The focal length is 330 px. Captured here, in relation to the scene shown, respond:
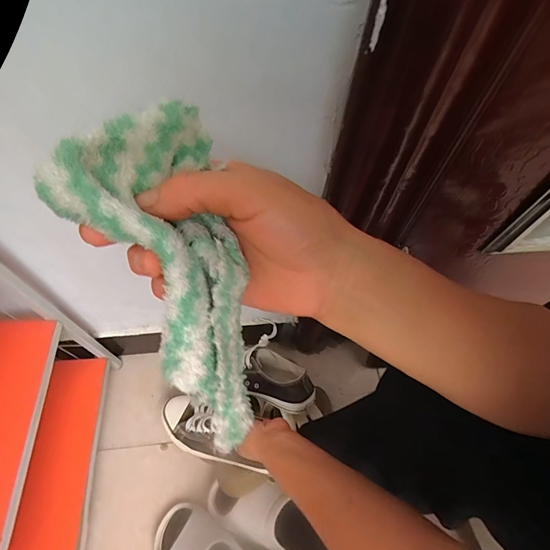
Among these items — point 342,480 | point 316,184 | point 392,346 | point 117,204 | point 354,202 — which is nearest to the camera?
point 117,204

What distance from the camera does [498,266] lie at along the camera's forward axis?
691mm

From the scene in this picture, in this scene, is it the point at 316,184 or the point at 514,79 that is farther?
the point at 316,184

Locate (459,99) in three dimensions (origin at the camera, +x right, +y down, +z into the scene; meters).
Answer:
(0.152, -0.144, 0.274)

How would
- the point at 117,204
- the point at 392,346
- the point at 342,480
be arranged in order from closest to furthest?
1. the point at 117,204
2. the point at 392,346
3. the point at 342,480

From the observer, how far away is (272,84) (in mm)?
299

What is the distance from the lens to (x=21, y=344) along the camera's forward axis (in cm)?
49.4

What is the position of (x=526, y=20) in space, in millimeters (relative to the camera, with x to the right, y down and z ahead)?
(171, -174, 228)

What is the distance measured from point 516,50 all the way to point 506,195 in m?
0.196

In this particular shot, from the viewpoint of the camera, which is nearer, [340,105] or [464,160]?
[340,105]

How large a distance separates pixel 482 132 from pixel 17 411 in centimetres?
66.0

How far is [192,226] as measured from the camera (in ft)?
0.525

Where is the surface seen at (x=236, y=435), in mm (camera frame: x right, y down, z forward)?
(-17, 71, 147)

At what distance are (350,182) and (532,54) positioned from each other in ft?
0.659

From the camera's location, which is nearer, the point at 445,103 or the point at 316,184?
the point at 445,103

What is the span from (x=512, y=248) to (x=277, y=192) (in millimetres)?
478

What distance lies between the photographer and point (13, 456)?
1.454 feet

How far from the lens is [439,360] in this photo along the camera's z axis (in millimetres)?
197

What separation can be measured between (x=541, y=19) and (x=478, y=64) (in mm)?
43

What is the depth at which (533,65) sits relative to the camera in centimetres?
26.6

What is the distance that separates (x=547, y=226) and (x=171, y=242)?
0.523 metres

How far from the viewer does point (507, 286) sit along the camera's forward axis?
0.713 m

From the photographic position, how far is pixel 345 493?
1.007ft
